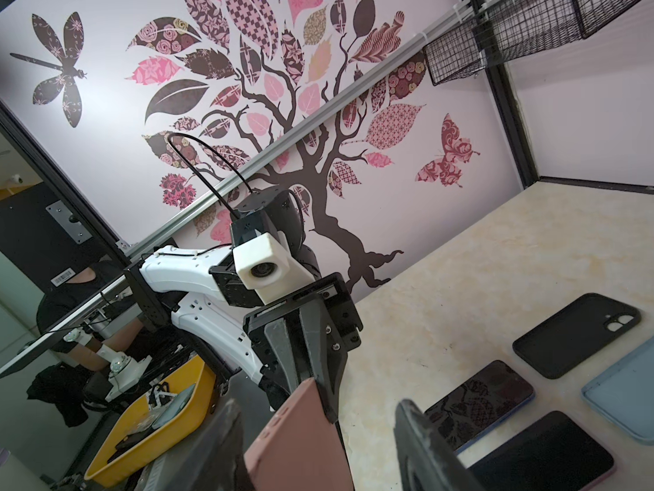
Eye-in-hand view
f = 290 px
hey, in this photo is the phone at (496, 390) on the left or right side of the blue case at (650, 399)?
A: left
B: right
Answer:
A
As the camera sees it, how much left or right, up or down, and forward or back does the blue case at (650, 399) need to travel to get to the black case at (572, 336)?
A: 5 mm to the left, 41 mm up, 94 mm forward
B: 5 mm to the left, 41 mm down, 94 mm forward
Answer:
A
